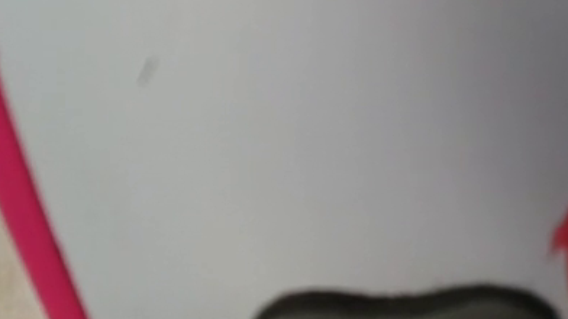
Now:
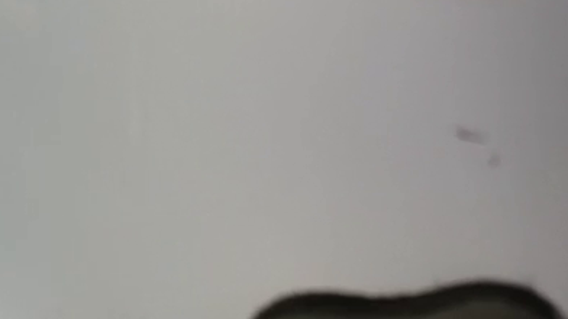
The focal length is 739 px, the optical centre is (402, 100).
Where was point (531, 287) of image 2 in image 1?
moved
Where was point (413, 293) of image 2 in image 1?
moved
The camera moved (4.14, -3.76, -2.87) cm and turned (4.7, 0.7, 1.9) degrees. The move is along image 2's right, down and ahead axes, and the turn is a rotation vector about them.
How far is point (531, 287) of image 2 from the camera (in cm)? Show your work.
Match in image 1: it moved, so can't triangulate
Depth by eye ~ 8.6 cm
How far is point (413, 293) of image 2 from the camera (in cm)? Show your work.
Match in image 1: it moved, so can't triangulate
Depth by eye ~ 8.5 cm
